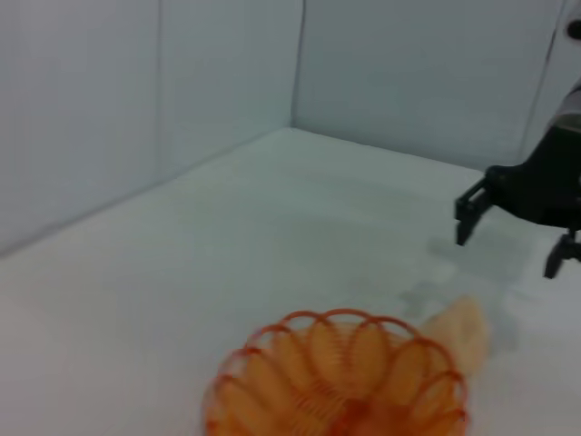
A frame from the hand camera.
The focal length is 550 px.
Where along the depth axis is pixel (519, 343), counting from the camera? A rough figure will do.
About 48 cm.

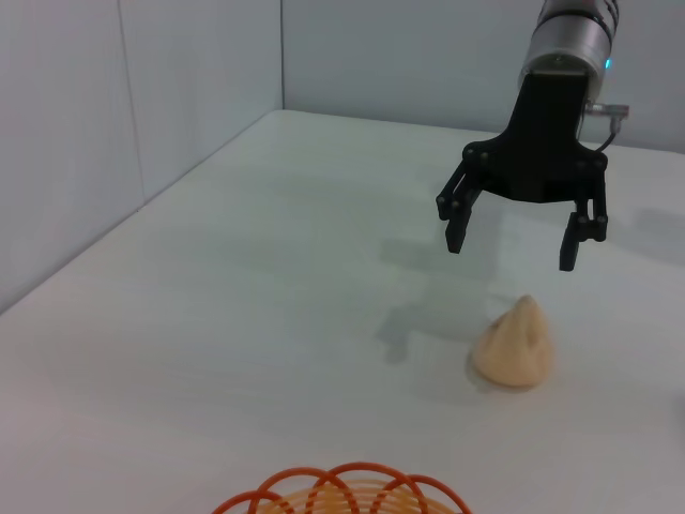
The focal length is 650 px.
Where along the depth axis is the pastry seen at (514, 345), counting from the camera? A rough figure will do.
About 47 cm.

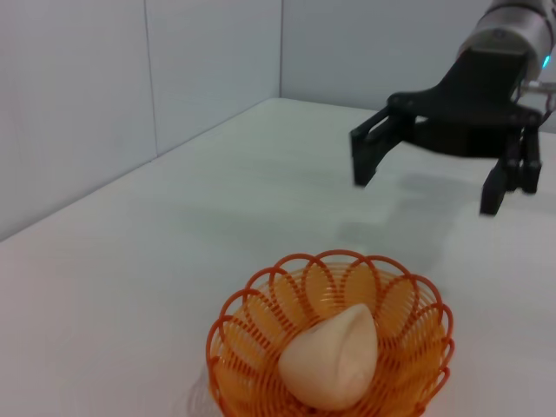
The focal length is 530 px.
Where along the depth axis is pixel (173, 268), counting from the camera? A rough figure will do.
About 47 cm.

